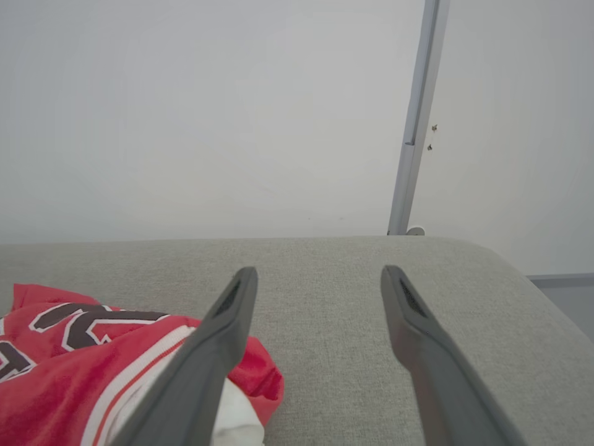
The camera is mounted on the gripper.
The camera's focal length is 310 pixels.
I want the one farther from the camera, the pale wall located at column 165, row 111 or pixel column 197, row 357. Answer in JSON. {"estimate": "pale wall located at column 165, row 111"}
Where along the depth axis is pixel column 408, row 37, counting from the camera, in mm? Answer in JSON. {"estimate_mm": 485}
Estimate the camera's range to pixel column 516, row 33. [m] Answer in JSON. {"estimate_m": 0.540}
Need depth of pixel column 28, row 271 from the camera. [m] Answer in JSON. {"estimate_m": 0.377}
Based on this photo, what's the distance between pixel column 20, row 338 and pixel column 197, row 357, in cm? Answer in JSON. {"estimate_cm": 20.5}
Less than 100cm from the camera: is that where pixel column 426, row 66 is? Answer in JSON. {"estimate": true}
